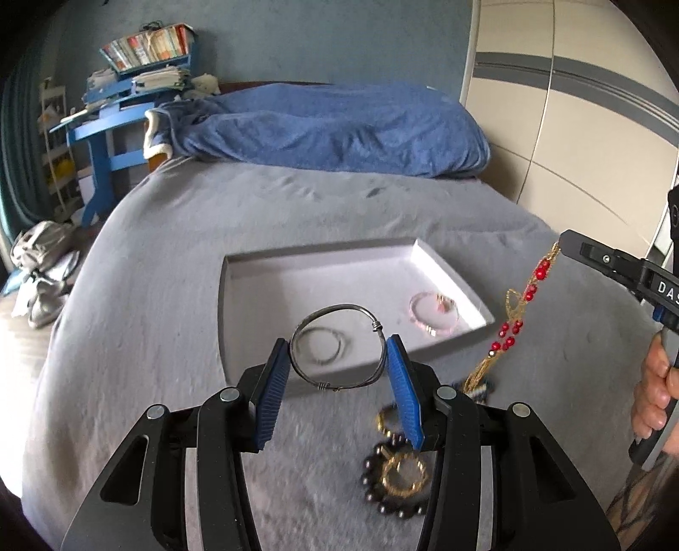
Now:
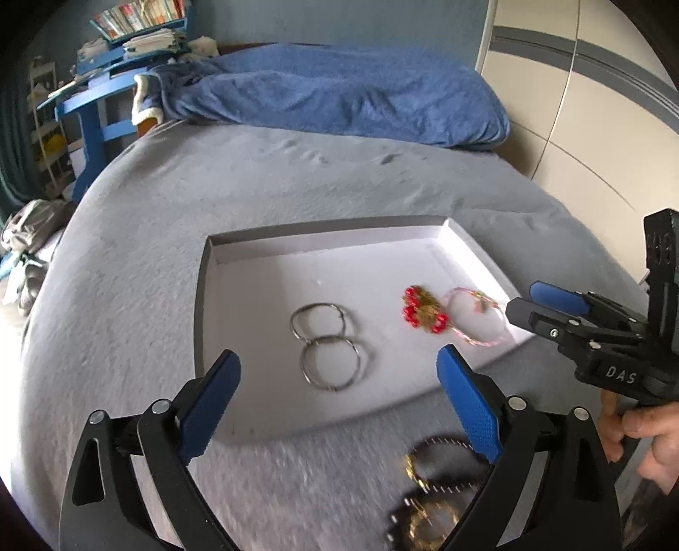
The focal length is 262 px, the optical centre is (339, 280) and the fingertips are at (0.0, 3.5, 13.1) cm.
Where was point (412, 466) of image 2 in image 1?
[382, 423]
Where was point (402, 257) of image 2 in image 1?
[380, 270]
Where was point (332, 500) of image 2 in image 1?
[318, 447]
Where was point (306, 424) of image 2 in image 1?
[299, 389]
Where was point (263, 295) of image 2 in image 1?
[269, 301]
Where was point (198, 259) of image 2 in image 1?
[217, 274]
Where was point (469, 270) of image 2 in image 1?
[435, 279]
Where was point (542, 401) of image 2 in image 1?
[499, 379]
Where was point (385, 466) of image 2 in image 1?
[360, 422]
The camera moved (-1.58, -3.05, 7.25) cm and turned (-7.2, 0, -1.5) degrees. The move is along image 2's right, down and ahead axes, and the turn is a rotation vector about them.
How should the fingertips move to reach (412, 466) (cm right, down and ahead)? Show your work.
Same point in image 1: (382, 423)
Lens distortion: too large to triangulate
Estimated depth ≈ 13.9 cm
Right of the camera ≈ 5.0 cm
Down from the camera ≈ 12.7 cm
Offset = (right, down, depth) − fingertips = (5.0, 12.7, 13.9) − (0.0, 3.5, 13.1) = (5.0, 9.2, 0.8) cm
Between the fingers? no
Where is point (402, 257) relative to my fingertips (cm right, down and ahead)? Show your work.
Same point in image 1: (380, 270)
Lens distortion: too large to triangulate
Estimated depth ≈ 29.6 cm
Right of the camera ≈ 7.3 cm
Down from the camera ≈ -2.7 cm
Offset = (right, down, depth) − fingertips = (7.3, -2.7, 29.6) − (0.0, 3.5, 13.1) = (7.3, -6.2, 16.5) cm
Between the fingers? no
